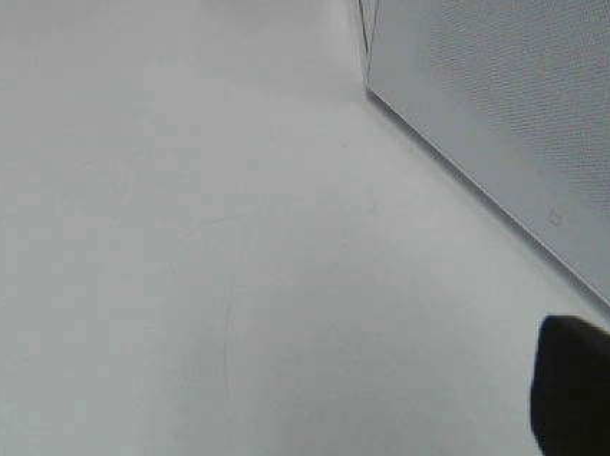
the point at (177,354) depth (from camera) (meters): 0.399
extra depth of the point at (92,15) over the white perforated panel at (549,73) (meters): 0.225
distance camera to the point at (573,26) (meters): 0.353
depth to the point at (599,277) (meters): 0.424
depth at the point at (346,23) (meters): 0.603
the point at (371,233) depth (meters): 0.460
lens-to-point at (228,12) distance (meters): 0.611
